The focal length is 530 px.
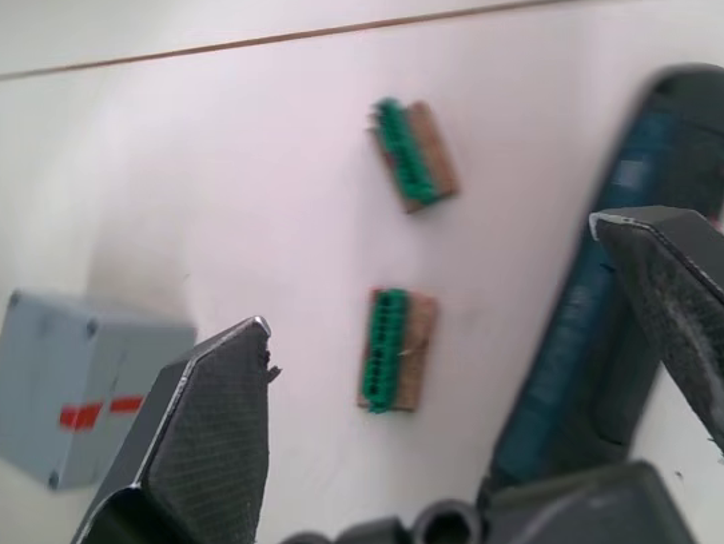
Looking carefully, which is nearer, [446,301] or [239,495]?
[239,495]

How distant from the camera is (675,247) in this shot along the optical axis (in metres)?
0.072

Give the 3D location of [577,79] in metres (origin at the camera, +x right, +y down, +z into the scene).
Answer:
(0.078, -0.070, 0.187)

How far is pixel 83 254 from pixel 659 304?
249 mm

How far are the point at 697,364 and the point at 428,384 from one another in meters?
0.118

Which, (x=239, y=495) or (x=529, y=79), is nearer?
(x=239, y=495)

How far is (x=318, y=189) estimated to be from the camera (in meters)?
0.215

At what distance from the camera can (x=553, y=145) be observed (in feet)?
0.605

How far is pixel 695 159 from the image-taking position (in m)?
0.148

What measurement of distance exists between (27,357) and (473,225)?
0.587 feet

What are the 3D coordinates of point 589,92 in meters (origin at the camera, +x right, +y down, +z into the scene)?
(0.081, -0.064, 0.185)

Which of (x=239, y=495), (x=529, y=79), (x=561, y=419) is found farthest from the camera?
(x=529, y=79)

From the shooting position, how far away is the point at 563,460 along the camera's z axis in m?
0.137

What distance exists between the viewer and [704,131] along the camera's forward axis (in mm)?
148

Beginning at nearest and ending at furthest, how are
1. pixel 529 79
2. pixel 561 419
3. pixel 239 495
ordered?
1. pixel 239 495
2. pixel 561 419
3. pixel 529 79

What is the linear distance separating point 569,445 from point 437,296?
0.069m

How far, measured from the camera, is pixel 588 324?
0.142 m

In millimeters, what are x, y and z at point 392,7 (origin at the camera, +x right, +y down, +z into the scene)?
(13, -112, 222)

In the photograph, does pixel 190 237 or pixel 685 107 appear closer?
pixel 685 107

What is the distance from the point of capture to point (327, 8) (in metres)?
0.234

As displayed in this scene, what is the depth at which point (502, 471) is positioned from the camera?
5.63 inches

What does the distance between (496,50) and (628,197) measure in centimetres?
8.5

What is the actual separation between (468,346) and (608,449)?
5.6 cm
